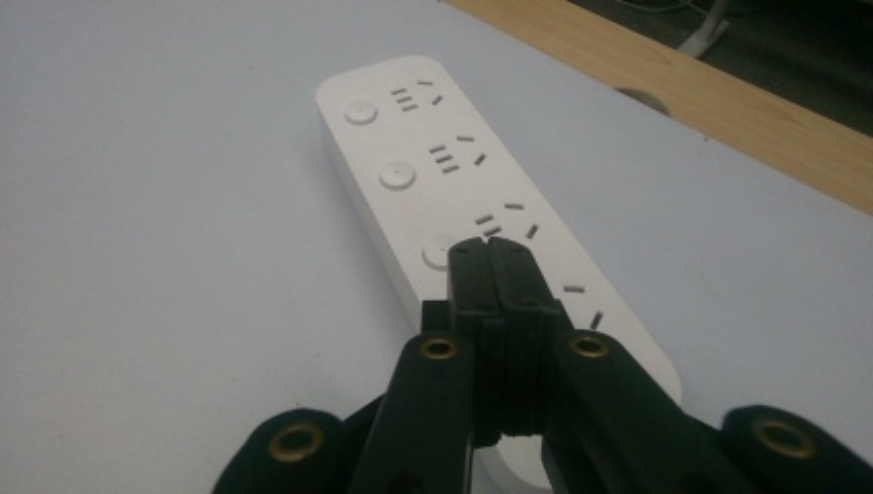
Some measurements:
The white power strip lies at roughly 189 millimetres from the camera.
